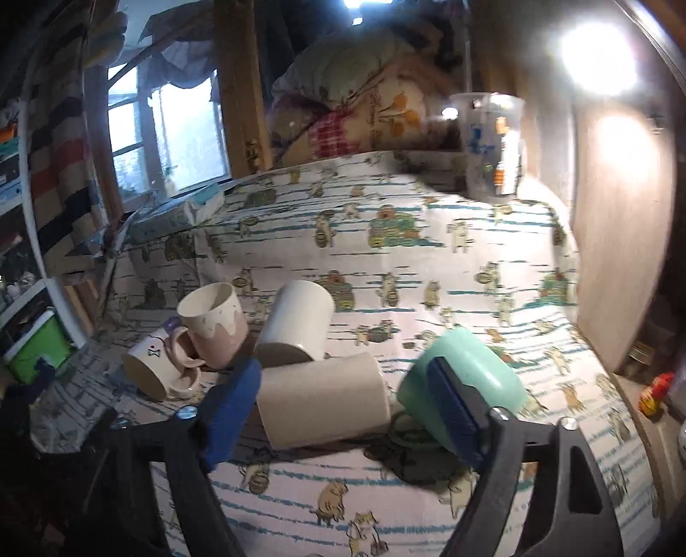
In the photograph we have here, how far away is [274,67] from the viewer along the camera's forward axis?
50.0cm

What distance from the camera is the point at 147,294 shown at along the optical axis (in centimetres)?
46.2

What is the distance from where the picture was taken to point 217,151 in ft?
5.075

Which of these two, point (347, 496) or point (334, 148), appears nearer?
point (347, 496)

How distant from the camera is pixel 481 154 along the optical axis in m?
0.288

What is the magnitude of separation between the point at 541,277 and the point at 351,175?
0.385 metres

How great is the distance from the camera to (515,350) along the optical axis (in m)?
0.286

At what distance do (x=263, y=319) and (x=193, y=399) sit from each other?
0.176m

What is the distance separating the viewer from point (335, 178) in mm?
466

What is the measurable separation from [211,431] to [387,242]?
0.341 meters

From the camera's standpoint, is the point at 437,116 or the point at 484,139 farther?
the point at 437,116

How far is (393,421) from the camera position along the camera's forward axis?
21.9 cm

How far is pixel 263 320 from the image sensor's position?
40.7cm

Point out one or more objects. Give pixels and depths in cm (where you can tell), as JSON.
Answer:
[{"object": "pink-and-cream mug", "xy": [214, 325], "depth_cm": 27.9}, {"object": "wipes pack", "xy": [180, 214], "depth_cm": 39.0}, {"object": "white cup", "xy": [297, 317], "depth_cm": 28.0}, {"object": "wooden panel", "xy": [618, 236]}, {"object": "beige tumbler", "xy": [322, 398], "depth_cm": 18.8}, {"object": "clear plastic cup", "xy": [492, 145]}]

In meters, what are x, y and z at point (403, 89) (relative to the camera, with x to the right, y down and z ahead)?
(0.119, -0.395, 0.400)

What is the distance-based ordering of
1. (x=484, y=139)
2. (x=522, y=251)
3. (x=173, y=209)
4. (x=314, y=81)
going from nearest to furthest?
(x=484, y=139) → (x=522, y=251) → (x=173, y=209) → (x=314, y=81)

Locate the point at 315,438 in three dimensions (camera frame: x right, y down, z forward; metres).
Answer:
(-0.023, 0.120, 0.188)

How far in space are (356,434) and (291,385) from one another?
0.069m
